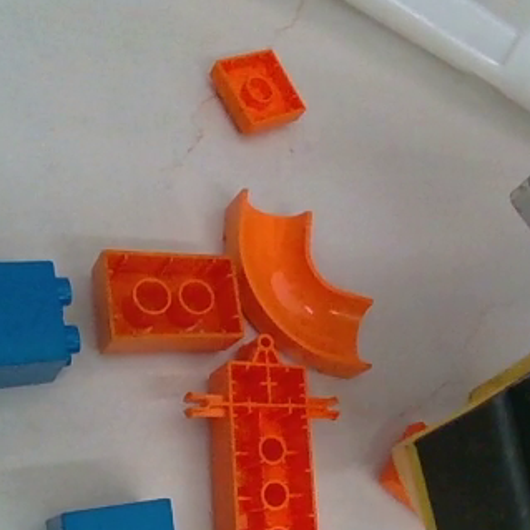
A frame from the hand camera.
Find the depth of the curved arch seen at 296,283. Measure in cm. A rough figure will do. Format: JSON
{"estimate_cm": 27}
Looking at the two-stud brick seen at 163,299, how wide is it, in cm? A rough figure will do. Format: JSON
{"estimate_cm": 3}
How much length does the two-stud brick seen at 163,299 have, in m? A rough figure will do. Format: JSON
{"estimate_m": 0.05}
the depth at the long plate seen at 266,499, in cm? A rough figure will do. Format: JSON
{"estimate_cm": 23}
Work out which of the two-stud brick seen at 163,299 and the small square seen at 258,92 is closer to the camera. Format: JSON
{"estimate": "two-stud brick"}
